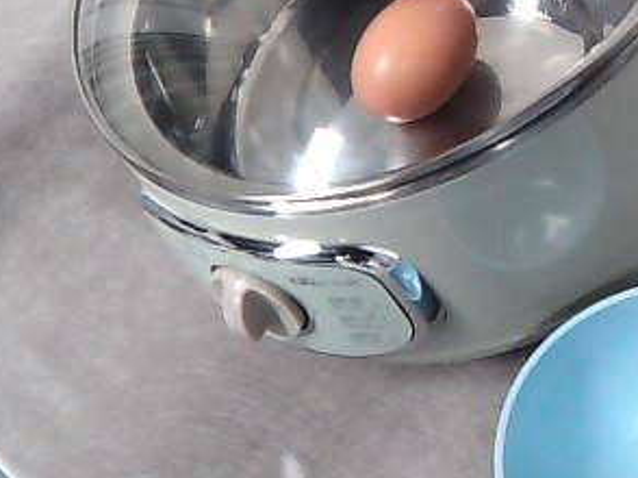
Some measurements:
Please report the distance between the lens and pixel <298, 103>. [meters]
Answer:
0.445 m
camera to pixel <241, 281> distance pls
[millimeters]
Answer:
338 mm
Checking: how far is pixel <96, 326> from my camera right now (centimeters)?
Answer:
49.8 cm
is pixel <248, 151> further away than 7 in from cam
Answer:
yes
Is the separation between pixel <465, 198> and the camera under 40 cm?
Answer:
yes
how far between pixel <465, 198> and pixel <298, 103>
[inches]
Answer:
6.4 in
